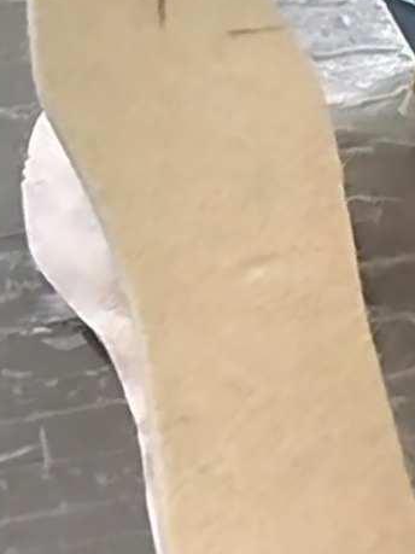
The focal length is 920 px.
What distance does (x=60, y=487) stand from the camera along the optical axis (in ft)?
0.98

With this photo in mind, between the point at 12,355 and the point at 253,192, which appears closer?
the point at 253,192

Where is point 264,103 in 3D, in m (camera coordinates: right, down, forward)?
(0.019, -0.058, 0.306)

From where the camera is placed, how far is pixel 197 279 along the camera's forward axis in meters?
0.27

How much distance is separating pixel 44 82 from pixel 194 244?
0.220ft

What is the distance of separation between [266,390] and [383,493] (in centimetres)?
4.0

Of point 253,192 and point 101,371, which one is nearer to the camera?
point 253,192

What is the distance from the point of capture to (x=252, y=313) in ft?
0.88

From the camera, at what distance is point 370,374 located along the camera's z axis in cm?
26.7

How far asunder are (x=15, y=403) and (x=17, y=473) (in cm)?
2.8

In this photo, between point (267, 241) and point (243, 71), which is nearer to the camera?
point (267, 241)

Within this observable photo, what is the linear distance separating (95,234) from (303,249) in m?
0.10

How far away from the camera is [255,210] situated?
28.4 centimetres

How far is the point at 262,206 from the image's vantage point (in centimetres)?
28.6

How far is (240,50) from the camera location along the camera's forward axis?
1.018 ft

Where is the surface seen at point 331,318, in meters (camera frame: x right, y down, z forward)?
(0.036, 0.012, 0.274)

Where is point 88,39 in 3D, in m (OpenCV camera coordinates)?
(-0.038, -0.075, 0.285)

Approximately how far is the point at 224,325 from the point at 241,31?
0.363 ft

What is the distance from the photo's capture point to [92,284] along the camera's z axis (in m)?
0.33

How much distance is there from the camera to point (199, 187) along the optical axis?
0.922 ft

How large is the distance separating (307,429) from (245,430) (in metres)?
0.02
